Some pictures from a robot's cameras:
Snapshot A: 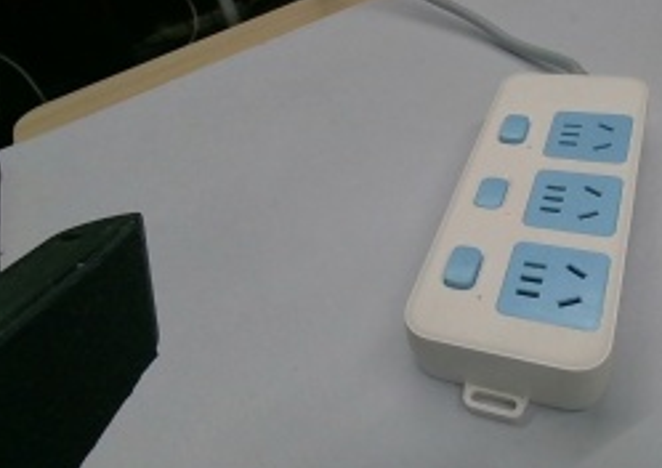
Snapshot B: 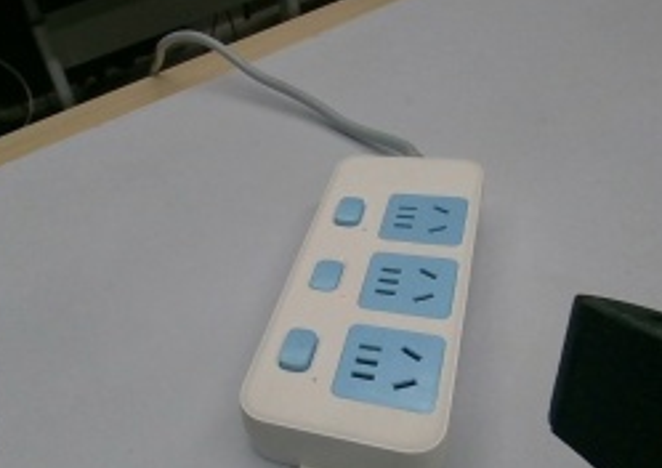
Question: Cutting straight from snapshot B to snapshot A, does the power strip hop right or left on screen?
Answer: right

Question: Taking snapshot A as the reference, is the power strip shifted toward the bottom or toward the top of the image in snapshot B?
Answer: toward the bottom

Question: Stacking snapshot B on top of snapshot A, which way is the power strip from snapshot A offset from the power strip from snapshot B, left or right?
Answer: right

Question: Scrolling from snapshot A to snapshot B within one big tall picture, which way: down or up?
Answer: up

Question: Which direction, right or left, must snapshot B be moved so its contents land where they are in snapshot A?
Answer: right

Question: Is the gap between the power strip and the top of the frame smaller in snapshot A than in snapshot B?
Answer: yes

